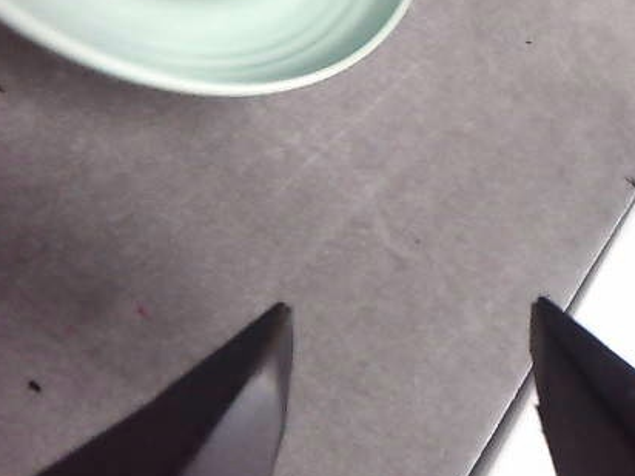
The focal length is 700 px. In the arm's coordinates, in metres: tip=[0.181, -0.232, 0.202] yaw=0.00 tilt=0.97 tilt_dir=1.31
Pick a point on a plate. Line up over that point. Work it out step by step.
Plate: pixel (265, 31)
Going straight down, the gripper lands at: (248, 472)
Error right in the picture ≈ -0.021 m (as if seen from straight overhead; perspective puts the point's pixel right of the landing spot)
Error up in the picture ≈ 0.180 m
Picture right, in the arm's axes = (cos(yaw), sin(yaw)) = (cos(0.00), sin(0.00)) = (1.000, 0.000)
Picture up, in the arm's axes = (-sin(yaw), cos(yaw)) = (0.000, 1.000)
Move = error right × picture right + error up × picture up = -0.021 × (1.000, 0.000) + 0.180 × (0.000, 1.000) = (-0.021, 0.180) m
New position = tip + move = (0.181, -0.232) + (-0.021, 0.180) = (0.160, -0.052) m
Length of the move = √((-0.021)² + 0.180²) = 0.181 m
Already lined up (within 0.02 m)? 0.181 ≥ 0.02, so no
